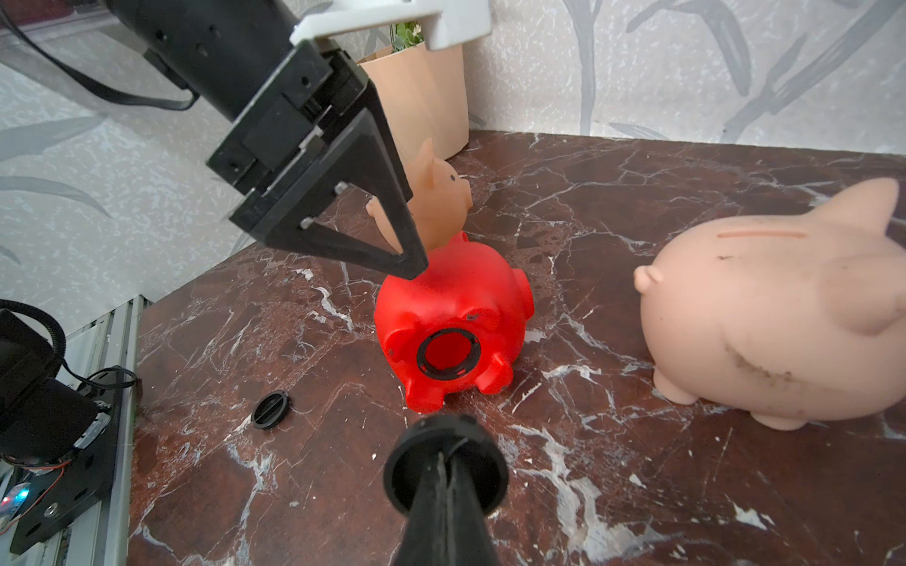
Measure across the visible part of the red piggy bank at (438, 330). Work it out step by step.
True size ≈ 11.4 cm
Opposite edges: (385, 355), (530, 289)
Size in the image = √((530 - 385)² + (355 - 289)²) = 159 px
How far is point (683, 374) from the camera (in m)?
0.184
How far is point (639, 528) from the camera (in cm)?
17.3
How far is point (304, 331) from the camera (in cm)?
37.4
